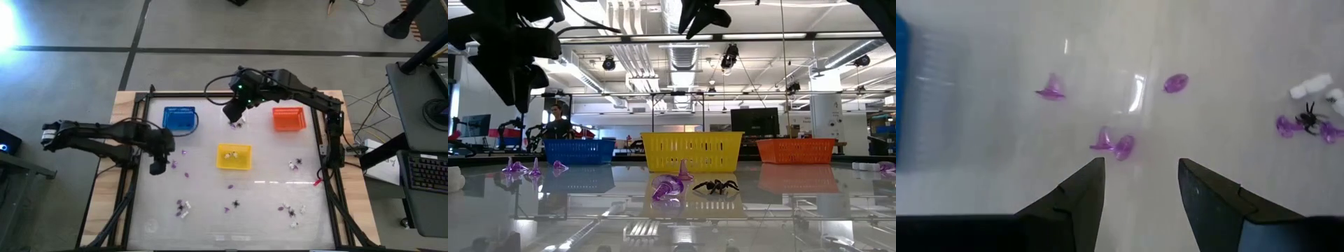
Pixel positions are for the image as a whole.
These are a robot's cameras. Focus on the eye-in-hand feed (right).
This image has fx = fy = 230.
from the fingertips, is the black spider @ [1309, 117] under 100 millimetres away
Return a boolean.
False
